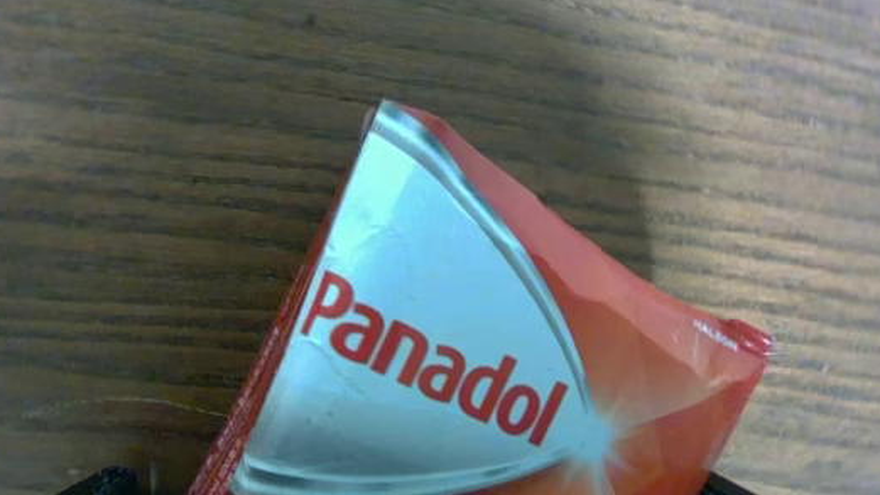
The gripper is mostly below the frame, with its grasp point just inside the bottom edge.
| the red Panadol ActiFast packet horizontal side vs hand | right |
| vertical error from the tool axis to the red Panadol ActiFast packet, wrist view | 0.03 m up |
